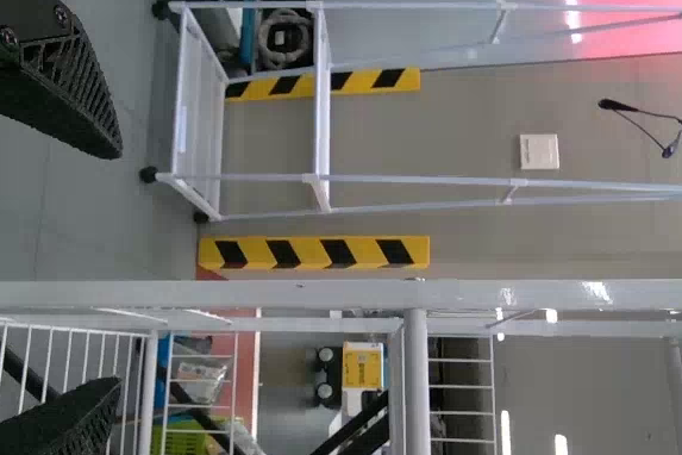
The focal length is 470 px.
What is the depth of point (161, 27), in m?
1.52
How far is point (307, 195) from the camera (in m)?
1.62
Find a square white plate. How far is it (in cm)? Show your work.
Position in the image: (540, 151)
Edges: (517, 152), (558, 152)
Apparent span = 558 - 517 = 41 px
Real span ≈ 13.0 cm
Depth = focal length · real span / apparent span = 470 · 13.0 / 41 = 149.0 cm
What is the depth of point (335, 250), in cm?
156.5
